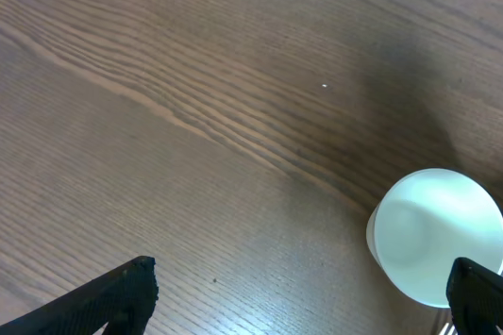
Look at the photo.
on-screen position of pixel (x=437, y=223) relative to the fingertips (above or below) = Above
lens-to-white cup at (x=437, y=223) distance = 9.7 inches
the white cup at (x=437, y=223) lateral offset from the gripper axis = Right: 4.5 inches
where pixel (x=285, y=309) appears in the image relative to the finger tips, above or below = Below
